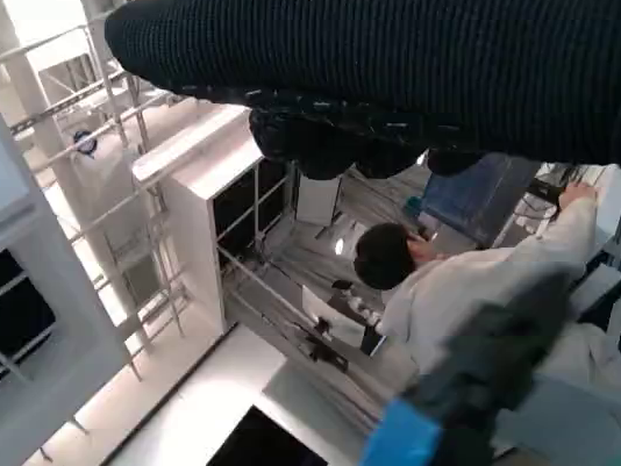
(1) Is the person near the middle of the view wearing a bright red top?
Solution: No, it's pale.
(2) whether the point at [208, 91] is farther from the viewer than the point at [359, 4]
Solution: Yes.
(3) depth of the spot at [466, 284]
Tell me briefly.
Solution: The depth is 1002mm.
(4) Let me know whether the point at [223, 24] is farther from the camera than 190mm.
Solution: No.
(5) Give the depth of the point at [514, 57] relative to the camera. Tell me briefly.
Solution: Roughly 62mm.
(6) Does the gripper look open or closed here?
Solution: It looks open, with a gap between the dark ribbed part at the top and the blurry part at the bottom.
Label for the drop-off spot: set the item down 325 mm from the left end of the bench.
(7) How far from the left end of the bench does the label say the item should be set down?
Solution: 325 mm
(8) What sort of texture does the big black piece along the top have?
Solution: Fine parallel ridges
